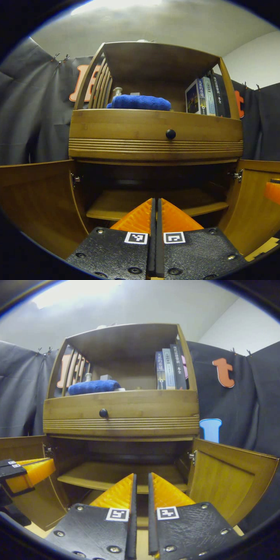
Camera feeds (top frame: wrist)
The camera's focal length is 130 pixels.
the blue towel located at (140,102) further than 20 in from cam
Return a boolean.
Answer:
False
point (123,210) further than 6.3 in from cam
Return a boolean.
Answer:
True
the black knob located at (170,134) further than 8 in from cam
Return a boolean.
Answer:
True
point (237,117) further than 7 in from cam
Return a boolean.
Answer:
True
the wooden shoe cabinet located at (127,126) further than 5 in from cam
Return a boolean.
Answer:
True
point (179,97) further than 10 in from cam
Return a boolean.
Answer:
True
